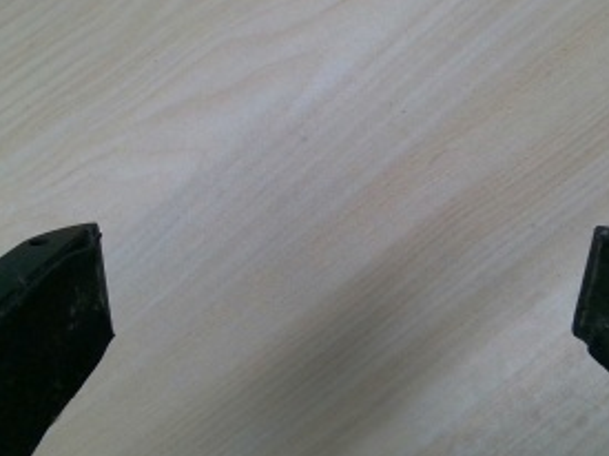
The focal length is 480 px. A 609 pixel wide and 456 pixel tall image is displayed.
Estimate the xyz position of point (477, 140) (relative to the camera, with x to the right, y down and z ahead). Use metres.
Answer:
(0.063, -0.032, 0.176)

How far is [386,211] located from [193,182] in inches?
2.88

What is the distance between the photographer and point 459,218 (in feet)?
0.563

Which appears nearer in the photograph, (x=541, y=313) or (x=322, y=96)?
(x=541, y=313)

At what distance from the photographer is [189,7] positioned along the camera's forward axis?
7.76 inches

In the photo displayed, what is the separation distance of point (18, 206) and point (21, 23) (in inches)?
3.13

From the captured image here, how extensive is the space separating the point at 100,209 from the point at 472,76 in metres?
0.150

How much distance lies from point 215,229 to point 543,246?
118 millimetres

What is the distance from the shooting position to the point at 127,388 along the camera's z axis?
17.3 cm

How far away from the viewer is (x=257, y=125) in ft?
0.606

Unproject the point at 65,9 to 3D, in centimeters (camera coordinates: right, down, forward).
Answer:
(-10.0, -9.1, 20.2)

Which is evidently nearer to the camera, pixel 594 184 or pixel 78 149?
pixel 594 184

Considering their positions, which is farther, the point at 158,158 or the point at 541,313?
the point at 158,158

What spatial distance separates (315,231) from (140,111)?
0.085m

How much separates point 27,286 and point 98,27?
16.5 cm

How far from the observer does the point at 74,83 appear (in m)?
0.195

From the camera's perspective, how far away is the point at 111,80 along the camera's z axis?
0.637 feet

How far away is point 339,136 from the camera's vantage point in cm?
18.1

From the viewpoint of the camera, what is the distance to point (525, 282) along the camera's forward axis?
0.542 feet

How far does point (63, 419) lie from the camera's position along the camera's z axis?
17.4 cm

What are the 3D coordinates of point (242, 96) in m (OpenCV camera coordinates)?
(-0.024, -0.051, 0.188)
